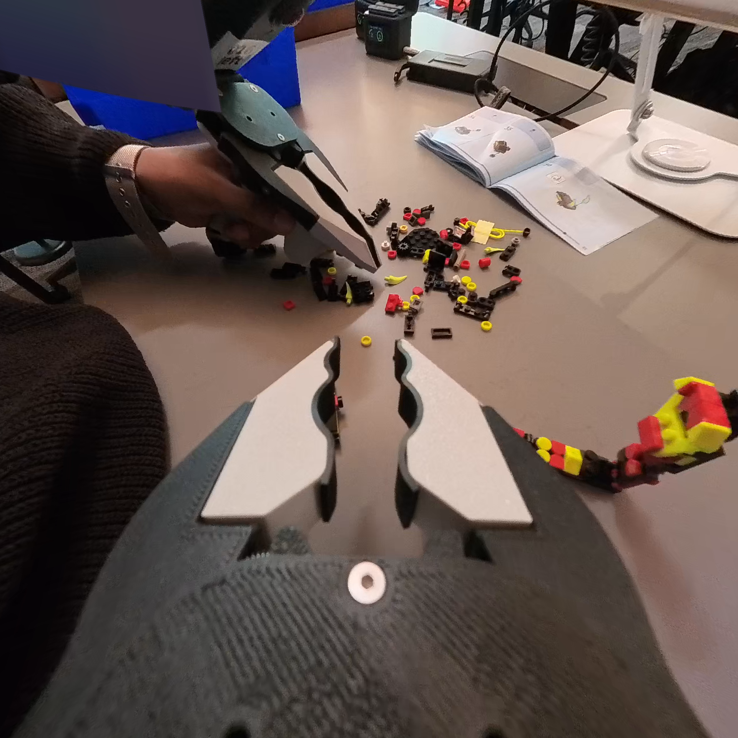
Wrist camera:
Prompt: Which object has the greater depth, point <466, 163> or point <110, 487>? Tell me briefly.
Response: In this photo, of point <466, 163> and point <110, 487>, the more distant one is point <466, 163>.

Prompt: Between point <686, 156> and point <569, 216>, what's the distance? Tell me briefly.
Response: The distance of point <686, 156> from point <569, 216> is about 16.6 cm.

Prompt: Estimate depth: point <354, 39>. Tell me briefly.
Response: The distance from the camera to point <354, 39> is 61.0 cm.

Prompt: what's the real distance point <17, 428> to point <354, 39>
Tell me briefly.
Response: The real-world distance between point <17, 428> and point <354, 39> is approximately 83.3 cm.

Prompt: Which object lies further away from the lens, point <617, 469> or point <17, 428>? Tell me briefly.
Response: Between point <617, 469> and point <17, 428>, the greater distance from the camera belongs to point <617, 469>.

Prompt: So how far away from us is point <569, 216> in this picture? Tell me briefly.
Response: Seen from the camera, point <569, 216> lies at a depth of 30.6 cm.

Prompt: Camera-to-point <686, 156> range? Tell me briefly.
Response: In camera coordinates, point <686, 156> has a depth of 33.3 cm.

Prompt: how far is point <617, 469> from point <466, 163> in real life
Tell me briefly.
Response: Measured point to point, point <466, 163> and point <617, 469> are 33.8 cm apart.

